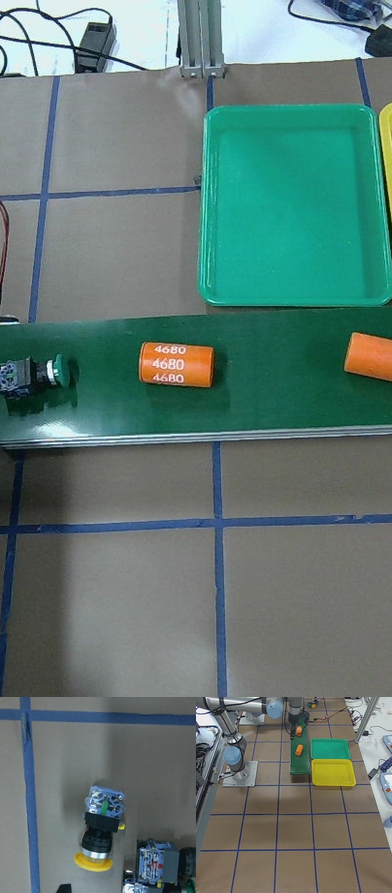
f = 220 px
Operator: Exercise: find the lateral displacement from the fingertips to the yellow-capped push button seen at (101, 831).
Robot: 1.2 inches to the left
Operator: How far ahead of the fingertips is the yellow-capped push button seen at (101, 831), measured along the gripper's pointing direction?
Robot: about 1.9 inches
